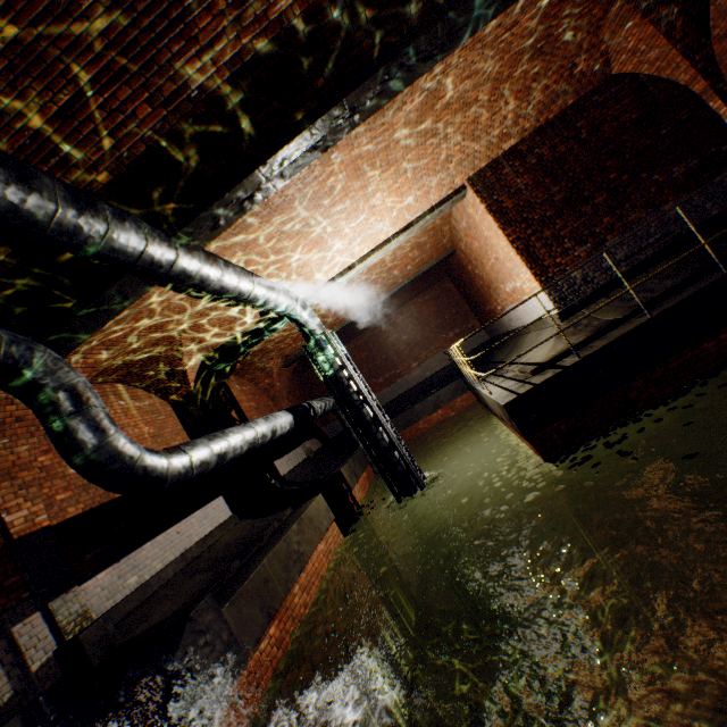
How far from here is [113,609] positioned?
18.8 feet

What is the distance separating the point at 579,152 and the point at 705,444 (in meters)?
6.45

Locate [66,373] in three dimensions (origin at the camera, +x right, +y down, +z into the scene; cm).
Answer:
(-353, 11, 432)

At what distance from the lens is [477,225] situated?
9578 millimetres

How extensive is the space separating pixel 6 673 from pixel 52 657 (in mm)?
445

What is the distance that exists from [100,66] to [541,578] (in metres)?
12.2

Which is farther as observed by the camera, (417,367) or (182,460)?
(417,367)

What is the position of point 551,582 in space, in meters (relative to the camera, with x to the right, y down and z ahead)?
(4.60, 5.35, 8.89)

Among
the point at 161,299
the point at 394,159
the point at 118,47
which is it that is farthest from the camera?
the point at 394,159

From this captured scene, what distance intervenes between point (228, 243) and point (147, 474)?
361 cm

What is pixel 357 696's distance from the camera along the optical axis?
242 inches

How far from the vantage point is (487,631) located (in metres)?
8.91

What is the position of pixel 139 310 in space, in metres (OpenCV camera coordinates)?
(-3.75, -0.88, 6.08)

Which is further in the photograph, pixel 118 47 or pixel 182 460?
pixel 182 460

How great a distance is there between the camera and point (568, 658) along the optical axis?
7.07 metres

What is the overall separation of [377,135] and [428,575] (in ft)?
39.9

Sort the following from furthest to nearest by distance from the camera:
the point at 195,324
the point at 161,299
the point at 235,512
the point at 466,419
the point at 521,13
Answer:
1. the point at 466,419
2. the point at 235,512
3. the point at 195,324
4. the point at 161,299
5. the point at 521,13

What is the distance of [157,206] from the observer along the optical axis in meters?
4.23

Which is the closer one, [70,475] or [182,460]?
[182,460]

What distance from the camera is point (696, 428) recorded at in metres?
5.78

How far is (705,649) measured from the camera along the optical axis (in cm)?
545

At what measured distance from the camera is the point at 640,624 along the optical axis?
605cm

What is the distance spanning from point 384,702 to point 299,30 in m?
9.98
